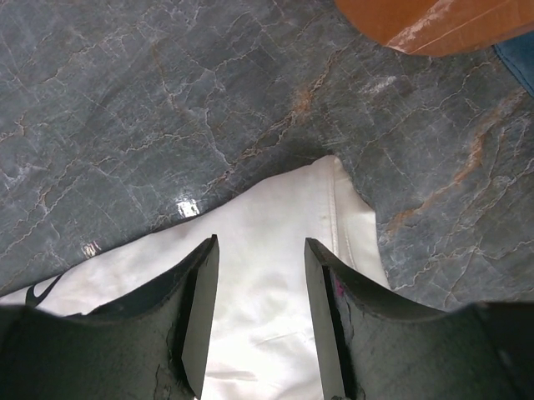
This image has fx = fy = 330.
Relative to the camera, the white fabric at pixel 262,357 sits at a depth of 23.3 centimetres.
